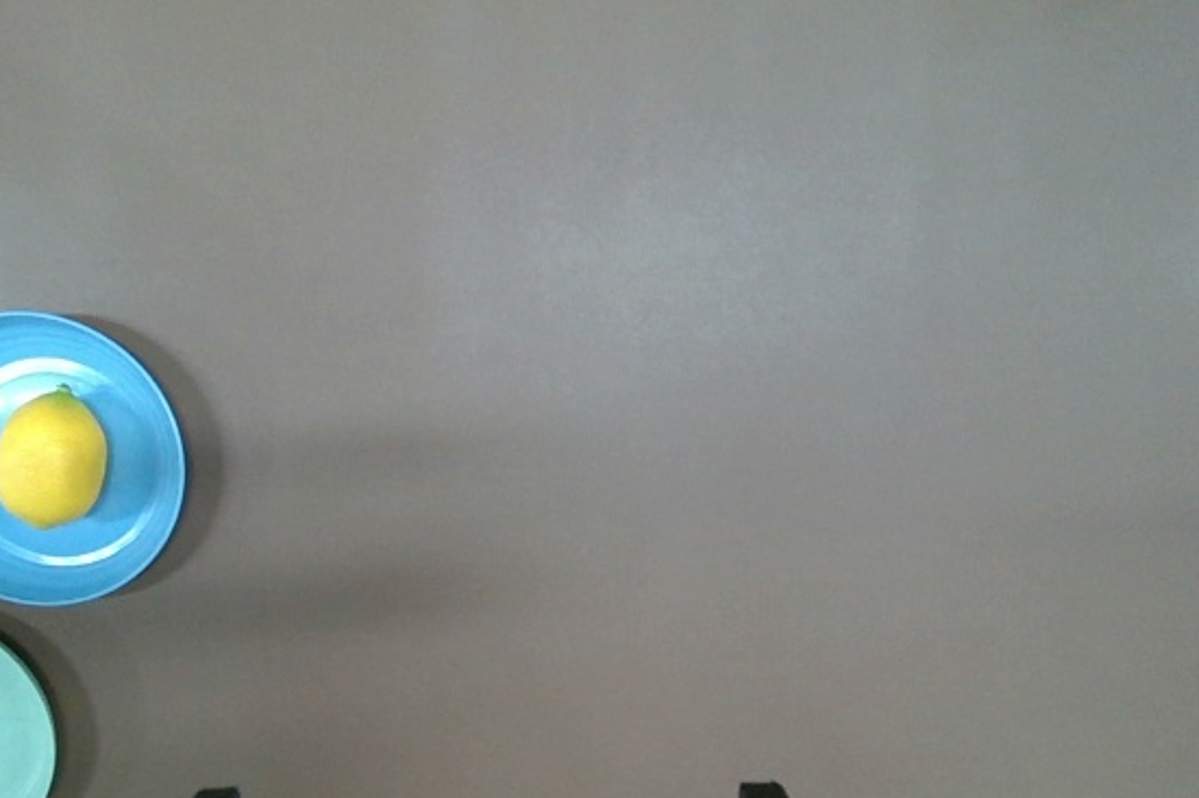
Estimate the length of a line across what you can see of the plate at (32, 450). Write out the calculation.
Actual size ~ 19.9 cm
Endpoints: (32, 314), (32, 603)
Size in pixels = 603 - 314 = 289 px
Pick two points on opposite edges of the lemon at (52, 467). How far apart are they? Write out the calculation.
Actual size ~ 7.7 cm
Endpoints: (22, 407), (77, 518)
Size in pixels = sqrt((77 - 22)**2 + (518 - 407)**2) = 124 px
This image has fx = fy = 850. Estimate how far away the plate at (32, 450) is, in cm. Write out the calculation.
Distance from the camera = focal length * actual size / size in pixels = 850 * 19.9 / 289 = 58.5 cm
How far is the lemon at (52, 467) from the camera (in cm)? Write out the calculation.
Distance from the camera = focal length * actual size / size in pixels = 850 * 7.7 / 124 = 52.8 cm
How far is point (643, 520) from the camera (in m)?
0.60
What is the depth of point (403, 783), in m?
0.63
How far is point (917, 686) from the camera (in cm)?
63.0
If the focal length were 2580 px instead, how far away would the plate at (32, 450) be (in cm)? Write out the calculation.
Distance from the camera = focal length * actual size / size in pixels = 2580 * 19.9 / 289 = 177.7 cm
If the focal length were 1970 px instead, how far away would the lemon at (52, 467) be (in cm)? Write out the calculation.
Distance from the camera = focal length * actual size / size in pixels = 1970 * 7.7 / 124 = 122.3 cm
